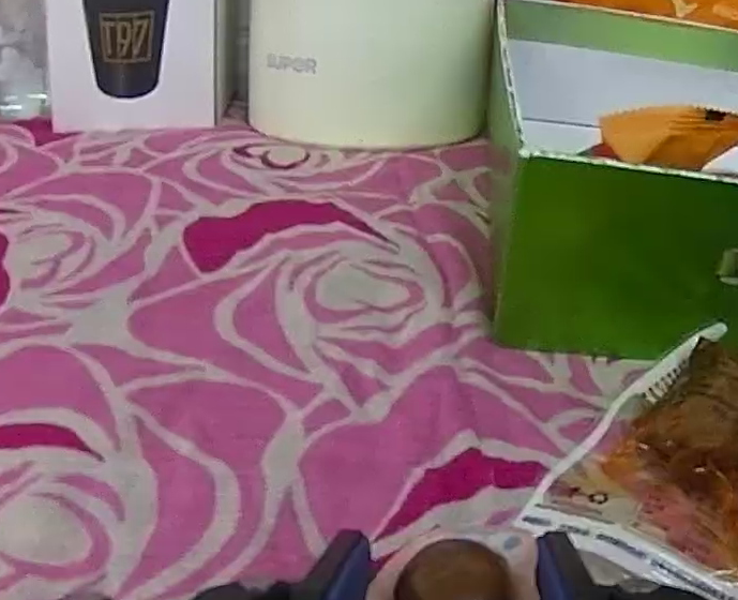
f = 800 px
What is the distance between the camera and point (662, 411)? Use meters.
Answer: I'd say 0.20m.
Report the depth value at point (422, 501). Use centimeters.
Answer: Roughly 18cm from the viewpoint.
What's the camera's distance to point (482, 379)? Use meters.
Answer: Around 0.22m.
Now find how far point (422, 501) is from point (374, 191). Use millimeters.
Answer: Around 171mm.
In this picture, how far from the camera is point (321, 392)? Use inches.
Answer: 8in.
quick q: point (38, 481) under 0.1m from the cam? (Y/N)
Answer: N
